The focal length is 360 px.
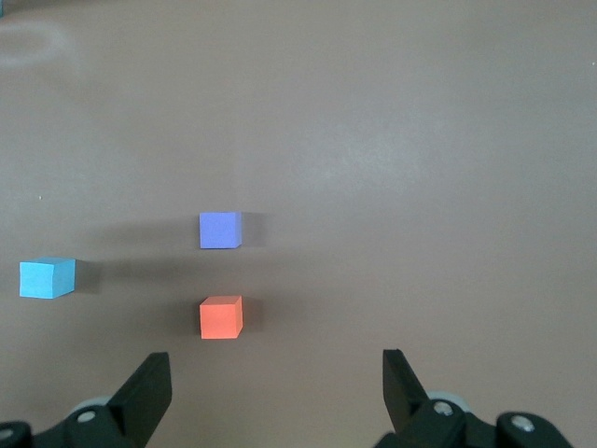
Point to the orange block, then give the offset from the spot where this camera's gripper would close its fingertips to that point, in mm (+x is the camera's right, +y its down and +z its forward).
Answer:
(221, 318), offset (-125, 100, 455)

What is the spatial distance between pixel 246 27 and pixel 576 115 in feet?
1.986

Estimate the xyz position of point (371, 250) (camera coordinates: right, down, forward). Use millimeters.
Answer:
(130, 46, 665)

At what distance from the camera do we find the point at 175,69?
0.649 metres

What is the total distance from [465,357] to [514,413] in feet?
2.153

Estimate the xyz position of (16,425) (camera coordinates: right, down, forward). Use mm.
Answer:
(-78, 55, 98)

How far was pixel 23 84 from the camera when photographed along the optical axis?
66.0 centimetres

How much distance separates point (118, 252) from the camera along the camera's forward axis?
2.233 ft

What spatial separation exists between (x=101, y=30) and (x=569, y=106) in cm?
85.0

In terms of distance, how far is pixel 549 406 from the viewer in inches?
26.68

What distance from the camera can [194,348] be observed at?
69.0 cm

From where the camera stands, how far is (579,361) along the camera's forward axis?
0.669 m

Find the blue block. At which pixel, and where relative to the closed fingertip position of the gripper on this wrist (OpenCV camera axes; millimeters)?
(47, 278), offset (-430, 33, 458)

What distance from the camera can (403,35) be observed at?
24.91 inches

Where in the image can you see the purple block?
(220, 230)

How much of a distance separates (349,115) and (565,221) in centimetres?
43.8

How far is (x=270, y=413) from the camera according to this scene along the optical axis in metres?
0.696
